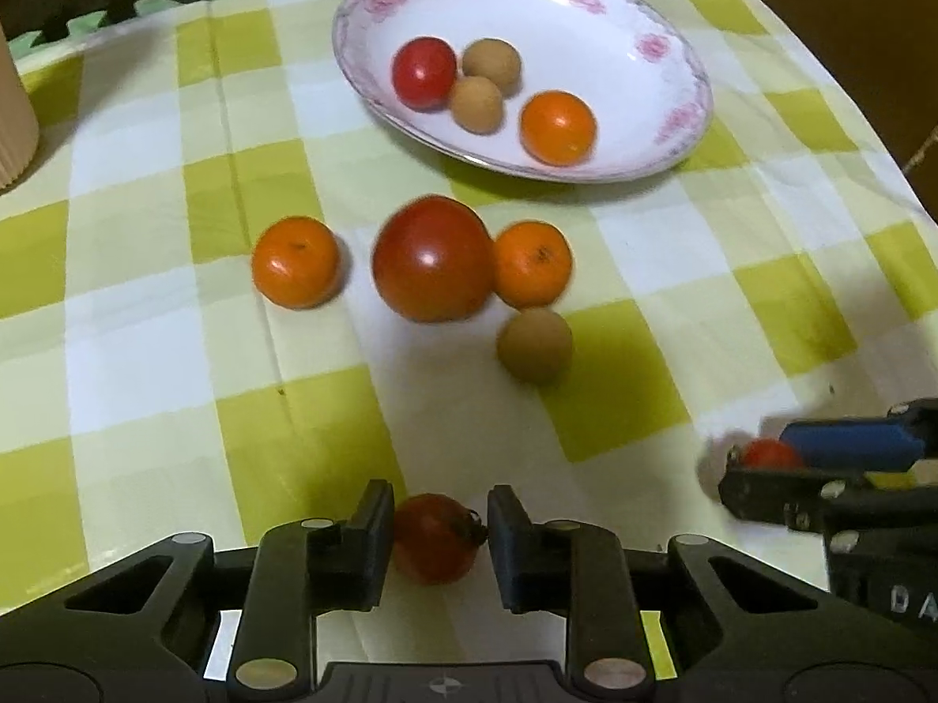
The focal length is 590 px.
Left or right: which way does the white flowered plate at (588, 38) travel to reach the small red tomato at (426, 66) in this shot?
left
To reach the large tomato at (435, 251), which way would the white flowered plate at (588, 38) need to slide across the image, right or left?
left
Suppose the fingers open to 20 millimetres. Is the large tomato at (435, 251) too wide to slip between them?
yes
